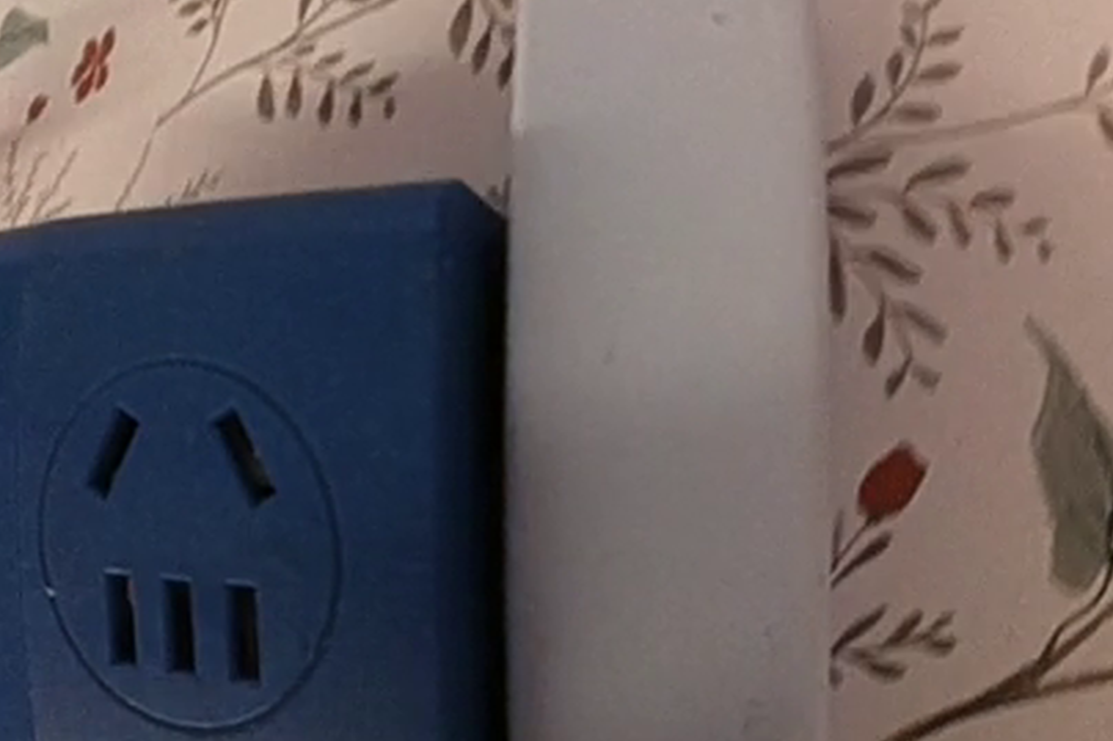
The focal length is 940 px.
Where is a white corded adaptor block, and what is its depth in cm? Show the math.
Position in the image: (670, 218)
Edges: (508, 417), (825, 417)
Size in the image = 825 − 508 = 317 px
True size ≈ 2.5 cm
Distance = focal length × true size / size in the image = 940 × 2.5 / 317 = 7.4 cm
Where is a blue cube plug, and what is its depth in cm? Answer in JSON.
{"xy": [219, 420], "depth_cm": 6.9}
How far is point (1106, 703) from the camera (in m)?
0.100
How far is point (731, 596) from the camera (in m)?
0.073
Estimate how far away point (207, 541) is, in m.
0.068
